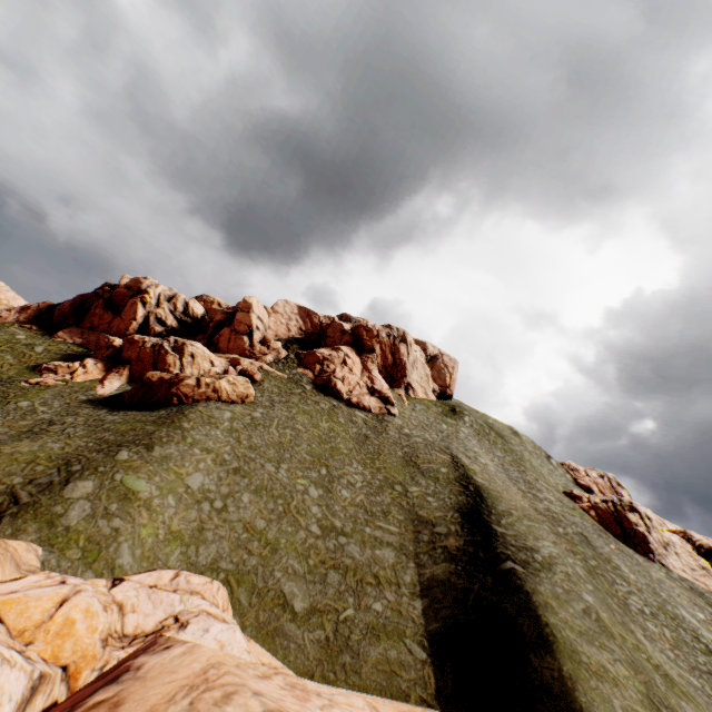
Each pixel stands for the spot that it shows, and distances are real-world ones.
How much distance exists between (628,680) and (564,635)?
2.82 meters

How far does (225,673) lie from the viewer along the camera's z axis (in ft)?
22.1

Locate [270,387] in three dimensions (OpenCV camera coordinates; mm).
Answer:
(-9996, 3724, 41812)

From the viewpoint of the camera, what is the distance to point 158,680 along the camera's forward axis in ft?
21.3

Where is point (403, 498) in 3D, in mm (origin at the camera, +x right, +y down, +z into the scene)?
(4130, 12486, 31094)

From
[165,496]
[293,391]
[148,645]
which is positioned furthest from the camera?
[293,391]

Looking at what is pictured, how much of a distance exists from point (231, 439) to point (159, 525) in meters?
10.1

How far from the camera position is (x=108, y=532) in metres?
18.0

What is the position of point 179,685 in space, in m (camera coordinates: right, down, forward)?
(-3.12, 5.83, 6.29)

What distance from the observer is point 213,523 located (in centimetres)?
2170

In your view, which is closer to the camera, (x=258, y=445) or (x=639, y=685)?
(x=639, y=685)

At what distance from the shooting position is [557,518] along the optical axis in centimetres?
3966

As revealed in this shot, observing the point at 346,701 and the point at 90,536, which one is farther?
the point at 90,536

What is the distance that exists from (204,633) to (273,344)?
42264mm

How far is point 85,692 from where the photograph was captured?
6.37 m

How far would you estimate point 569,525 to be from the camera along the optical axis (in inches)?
1537

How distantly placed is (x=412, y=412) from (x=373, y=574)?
104 feet

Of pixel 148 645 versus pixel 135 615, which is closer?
pixel 148 645

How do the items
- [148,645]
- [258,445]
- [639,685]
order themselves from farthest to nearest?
[258,445], [639,685], [148,645]

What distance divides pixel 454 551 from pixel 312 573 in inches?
389

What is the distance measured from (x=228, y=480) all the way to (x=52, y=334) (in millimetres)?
35942

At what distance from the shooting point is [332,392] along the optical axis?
46.6 meters

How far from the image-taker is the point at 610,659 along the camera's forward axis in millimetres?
16406
